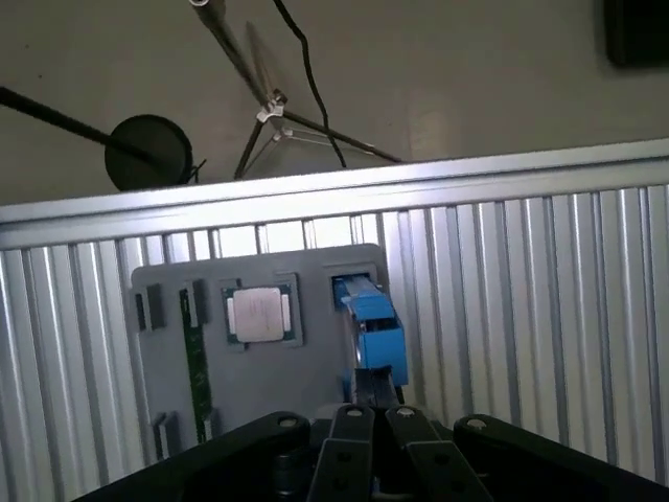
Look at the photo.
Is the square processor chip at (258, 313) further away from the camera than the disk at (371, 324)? yes
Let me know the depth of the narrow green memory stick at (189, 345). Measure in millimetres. Maybe 313 millimetres.
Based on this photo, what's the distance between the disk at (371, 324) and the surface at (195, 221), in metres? The distance is about 0.215 metres.
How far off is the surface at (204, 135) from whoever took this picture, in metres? Looks like 1.126 metres.
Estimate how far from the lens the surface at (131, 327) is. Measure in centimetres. I'd estimate 34.3 centimetres.
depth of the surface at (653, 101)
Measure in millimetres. Estimated at 1140 millimetres.
